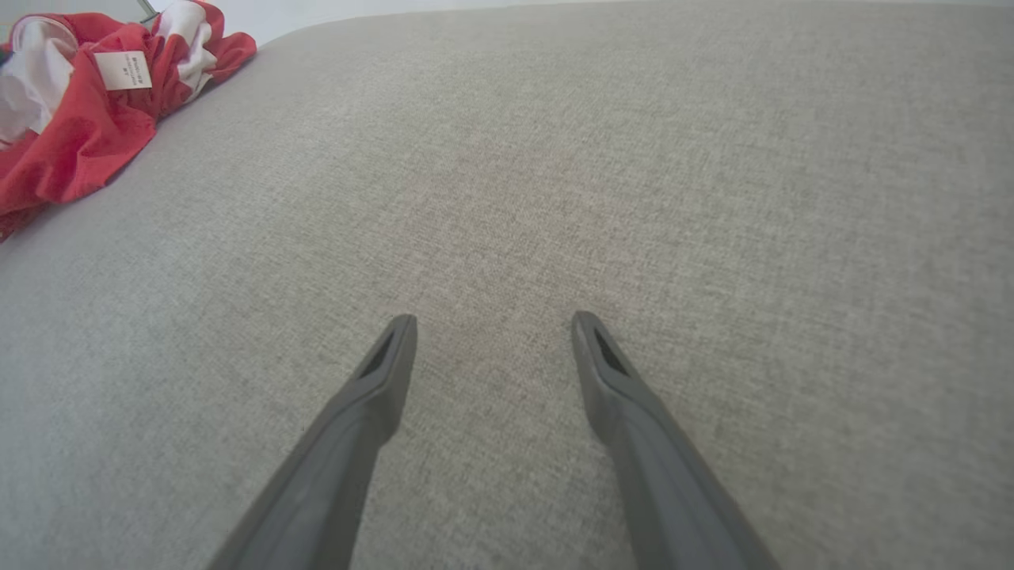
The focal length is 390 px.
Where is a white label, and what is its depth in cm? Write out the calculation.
Location: (123, 69)
Edges: (100, 71), (149, 69)
Apparent size = √((149 − 100)² + (71 − 69)²) = 49 px
Real size ≈ 3.3 cm
Distance = focal length × real size ÷ apparent size = 390 × 3.3 ÷ 49 = 26.3 cm
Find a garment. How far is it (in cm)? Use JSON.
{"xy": [79, 150], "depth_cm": 25.4}
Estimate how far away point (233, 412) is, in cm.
11.7
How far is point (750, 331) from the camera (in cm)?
9.0
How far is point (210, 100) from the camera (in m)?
0.306
